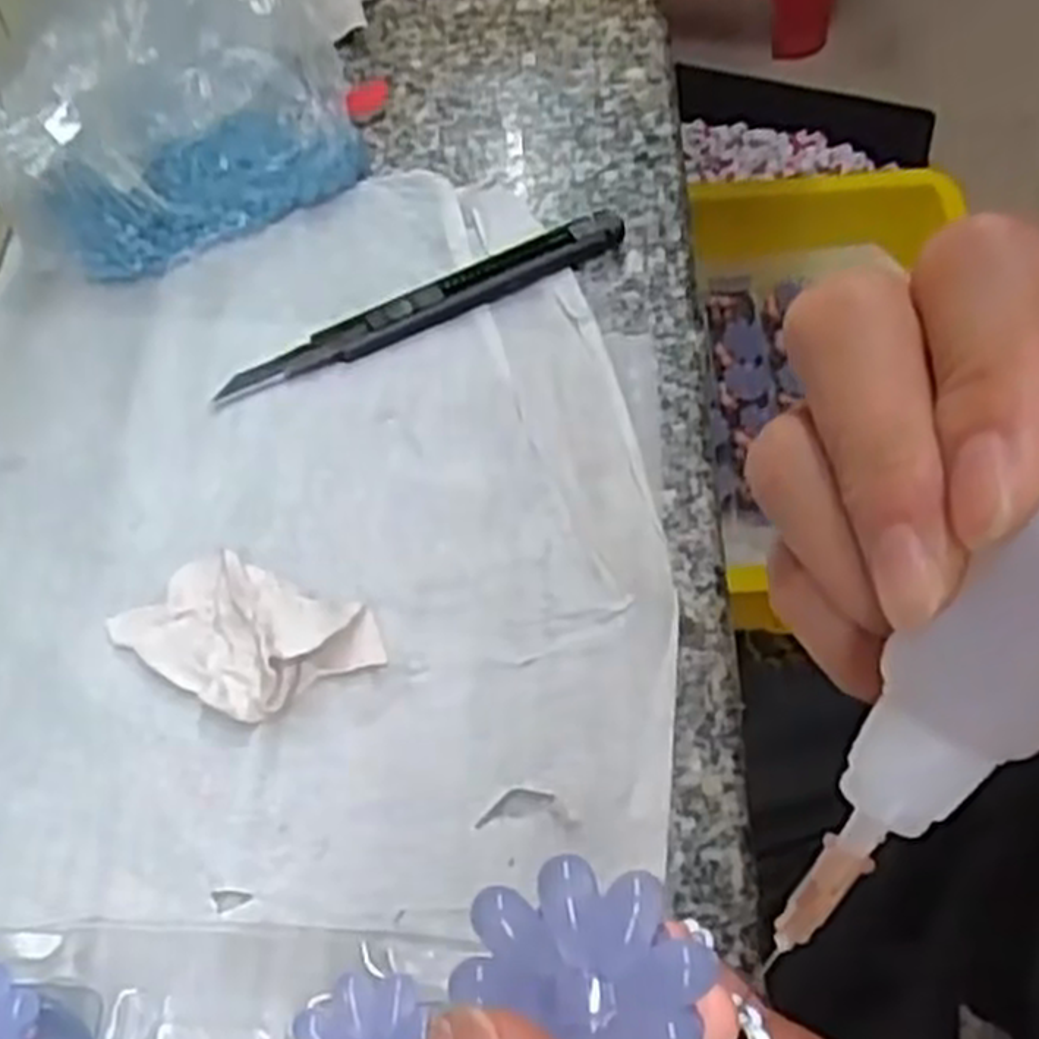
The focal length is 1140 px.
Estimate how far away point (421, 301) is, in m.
0.405
